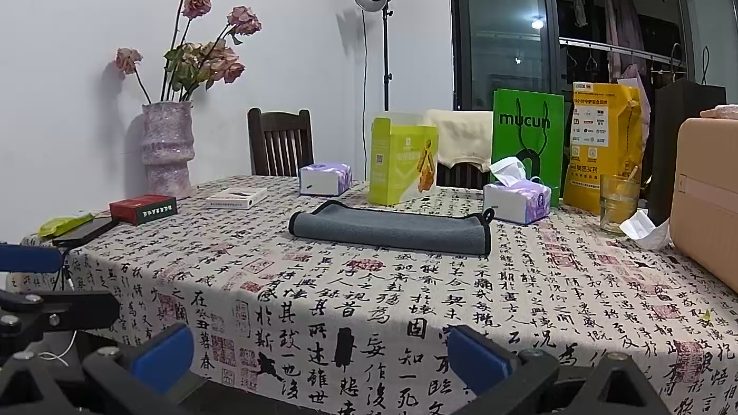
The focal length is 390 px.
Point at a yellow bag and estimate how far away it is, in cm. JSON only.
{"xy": [606, 111], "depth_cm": 68.4}
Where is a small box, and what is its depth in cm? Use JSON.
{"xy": [143, 208], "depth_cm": 68.9}
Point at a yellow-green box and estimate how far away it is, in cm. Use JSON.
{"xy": [404, 146], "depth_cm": 80.6}
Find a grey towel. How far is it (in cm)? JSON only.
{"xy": [337, 222], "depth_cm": 57.3}
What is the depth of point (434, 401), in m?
0.34
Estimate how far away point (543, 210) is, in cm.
69.2
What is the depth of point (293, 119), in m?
1.60
